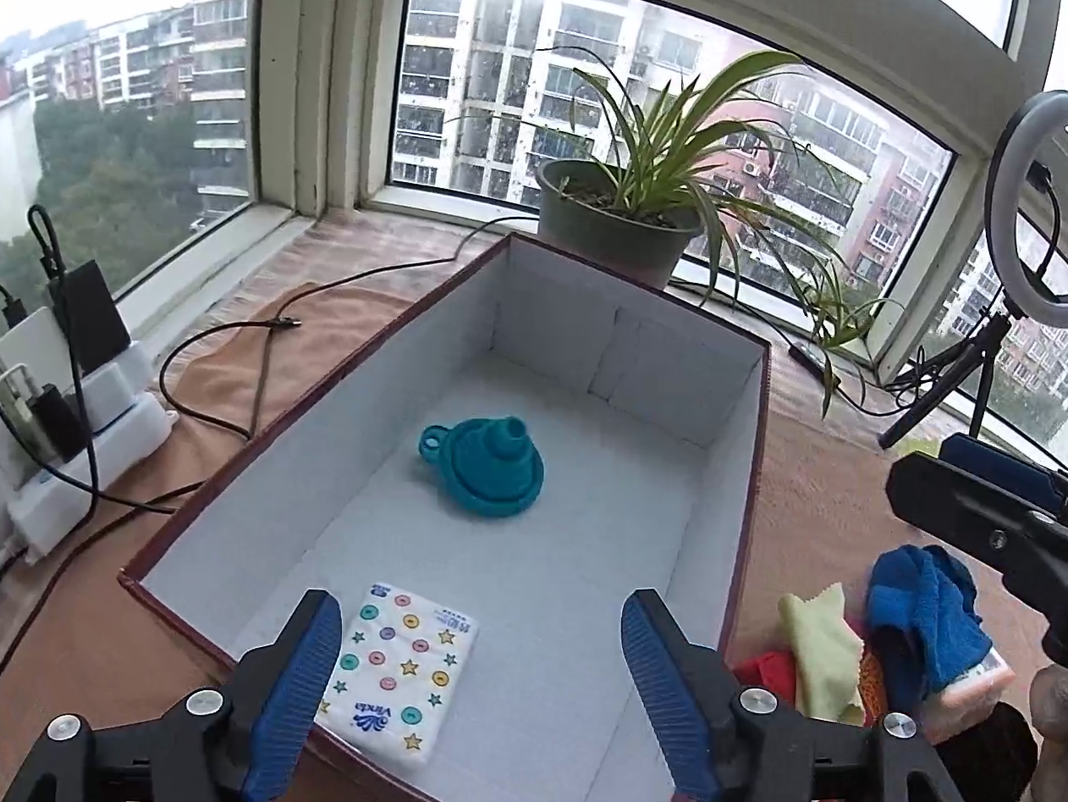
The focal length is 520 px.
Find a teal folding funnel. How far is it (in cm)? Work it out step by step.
Location: (488, 463)
Edges: (474, 418), (491, 519)
Apparent span = √((491 - 474)² + (519 - 418)²) = 102 px
Real span ≈ 5.9 cm
Depth = focal length · real span / apparent span = 520 · 5.9 / 102 = 30.1 cm
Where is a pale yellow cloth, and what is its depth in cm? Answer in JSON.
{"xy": [823, 645], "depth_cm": 21.2}
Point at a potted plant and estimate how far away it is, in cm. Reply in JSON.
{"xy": [619, 226], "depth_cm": 35.9}
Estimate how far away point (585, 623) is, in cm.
26.4
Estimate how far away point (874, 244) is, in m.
0.450
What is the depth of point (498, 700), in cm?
23.1
